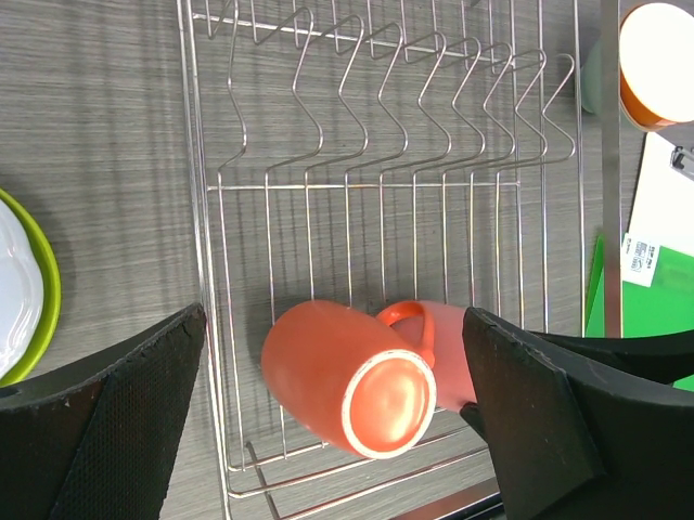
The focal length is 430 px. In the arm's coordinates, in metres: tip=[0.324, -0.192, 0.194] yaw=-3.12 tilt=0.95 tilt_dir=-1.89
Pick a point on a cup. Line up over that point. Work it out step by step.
Cup: pixel (451, 371)
Going straight down, the gripper lands at: (236, 287)
Error right in the picture ≈ 0.113 m
Error up in the picture ≈ -0.049 m
Picture right, in the arm's axes = (cos(yaw), sin(yaw)) = (cos(-3.12), sin(-3.12)) = (-1.000, -0.022)
Picture up, in the arm's axes = (-sin(yaw), cos(yaw)) = (0.022, -1.000)
Move = error right · picture right + error up · picture up = 0.113 · (-1.000, -0.022) + (-0.049) · (0.022, -1.000) = (-0.114, 0.047) m
Target = tip + move = (0.324, -0.192) + (-0.114, 0.047) = (0.210, -0.145) m
Length of the move = √((-0.114)² + 0.047²) = 0.123 m
Already lined up (within 0.02 m)? 0.123 ≥ 0.02, so no
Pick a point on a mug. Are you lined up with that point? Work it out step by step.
Mug: pixel (343, 373)
Going straight down, the gripper lands at: (236, 287)
Error right in the picture ≈ 0.030 m
Error up in the picture ≈ -0.038 m
Picture right, in the arm's axes = (cos(yaw), sin(yaw)) = (cos(-3.12), sin(-3.12)) = (-1.000, -0.022)
Picture up, in the arm's axes = (-sin(yaw), cos(yaw)) = (0.022, -1.000)
Move = error right · picture right + error up · picture up = 0.030 · (-1.000, -0.022) + (-0.038) · (0.022, -1.000) = (-0.031, 0.037) m
Target = tip + move = (0.324, -0.192) + (-0.031, 0.037) = (0.293, -0.155) m
Length of the move = √((-0.031)² + 0.037²) = 0.048 m
Lined up (within 0.02 m)? 0.048 ≥ 0.02, so no
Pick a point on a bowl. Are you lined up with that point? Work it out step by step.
Bowl: pixel (41, 249)
Going straight down, the gripper lands at: (236, 287)
Error right in the picture ≈ -0.114 m
Error up in the picture ≈ 0.025 m
Picture right, in the arm's axes = (cos(yaw), sin(yaw)) = (cos(-3.12), sin(-3.12)) = (-1.000, -0.022)
Picture up, in the arm's axes = (-sin(yaw), cos(yaw)) = (0.022, -1.000)
Move = error right · picture right + error up · picture up = -0.114 · (-1.000, -0.022) + 0.025 · (0.022, -1.000) = (0.115, -0.022) m
Target = tip + move = (0.324, -0.192) + (0.115, -0.022) = (0.439, -0.214) m
Length of the move = √(0.115² + (-0.022)²) = 0.117 m
Lined up (within 0.02 m)? 0.117 ≥ 0.02, so no
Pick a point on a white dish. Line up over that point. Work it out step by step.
White dish: pixel (20, 273)
Going straight down, the gripper lands at: (236, 287)
Error right in the picture ≈ -0.123 m
Error up in the picture ≈ 0.012 m
Picture right, in the arm's axes = (cos(yaw), sin(yaw)) = (cos(-3.12), sin(-3.12)) = (-1.000, -0.022)
Picture up, in the arm's axes = (-sin(yaw), cos(yaw)) = (0.022, -1.000)
Move = error right · picture right + error up · picture up = -0.123 · (-1.000, -0.022) + 0.012 · (0.022, -1.000) = (0.123, -0.009) m
Target = tip + move = (0.324, -0.192) + (0.123, -0.009) = (0.447, -0.201) m
Length of the move = √(0.123² + (-0.009)²) = 0.123 m
Already lined up (within 0.02 m)? 0.123 ≥ 0.02, so no
